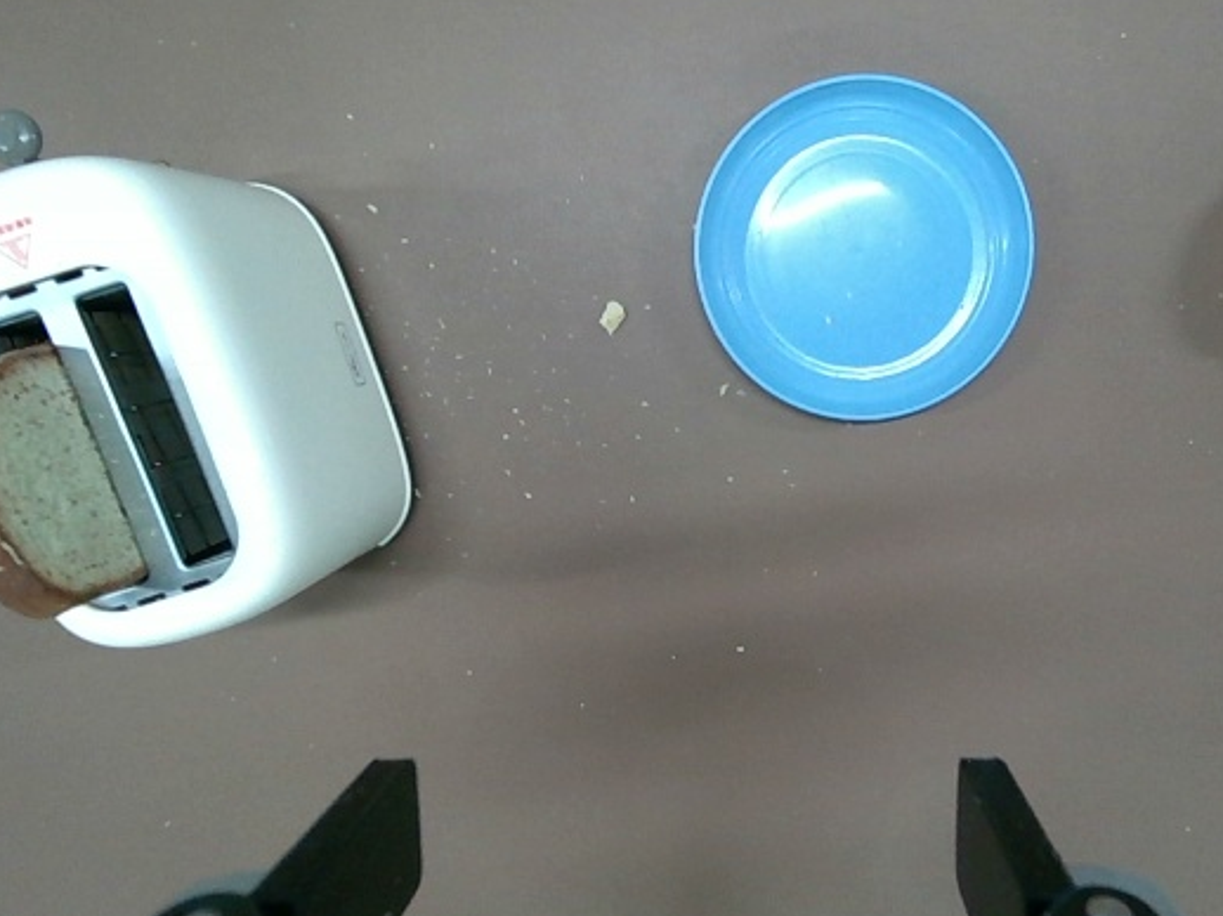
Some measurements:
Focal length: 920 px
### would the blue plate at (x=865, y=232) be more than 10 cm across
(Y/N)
Y.

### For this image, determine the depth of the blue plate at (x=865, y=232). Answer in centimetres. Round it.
About 54 cm.

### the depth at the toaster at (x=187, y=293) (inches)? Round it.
Roughly 16 in from the viewpoint.

